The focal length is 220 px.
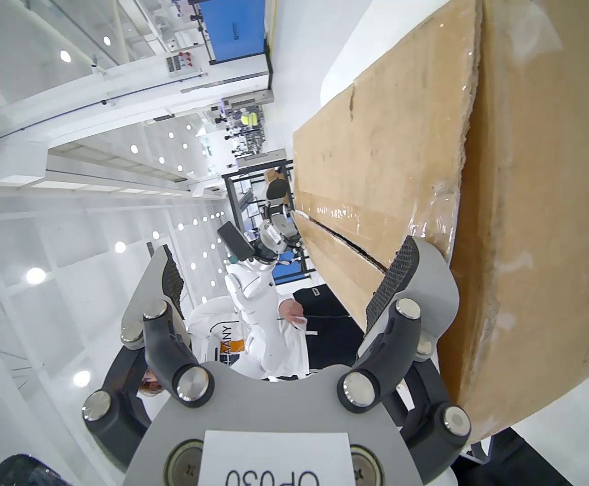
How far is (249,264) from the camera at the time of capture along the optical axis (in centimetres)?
47.1

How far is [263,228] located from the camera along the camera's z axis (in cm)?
43.5

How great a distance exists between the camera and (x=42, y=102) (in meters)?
3.076

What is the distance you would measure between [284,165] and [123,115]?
3787 mm

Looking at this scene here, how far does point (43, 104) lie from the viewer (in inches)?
121.53

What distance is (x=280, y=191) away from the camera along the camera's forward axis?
0.422 meters

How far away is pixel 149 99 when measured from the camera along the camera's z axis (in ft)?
11.792

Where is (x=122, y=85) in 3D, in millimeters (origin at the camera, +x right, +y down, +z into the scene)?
(-2546, -2372, 3421)

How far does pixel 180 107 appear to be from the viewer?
4.042 meters

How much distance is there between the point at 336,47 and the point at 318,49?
1.320ft

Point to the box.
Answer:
(391, 138)

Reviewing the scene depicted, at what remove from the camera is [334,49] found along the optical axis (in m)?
1.683

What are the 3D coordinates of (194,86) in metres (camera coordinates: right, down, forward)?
(-1.489, -2.514, 3.715)

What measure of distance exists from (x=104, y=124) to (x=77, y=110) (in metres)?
0.392
